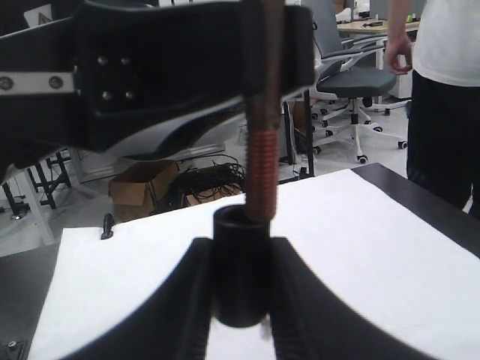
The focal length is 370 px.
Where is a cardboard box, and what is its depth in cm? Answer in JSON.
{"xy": [136, 190], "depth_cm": 203.5}
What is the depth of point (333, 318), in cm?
7.3
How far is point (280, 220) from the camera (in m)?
0.655
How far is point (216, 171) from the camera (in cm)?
218.1
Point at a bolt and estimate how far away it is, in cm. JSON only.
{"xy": [55, 82], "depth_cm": 13.0}
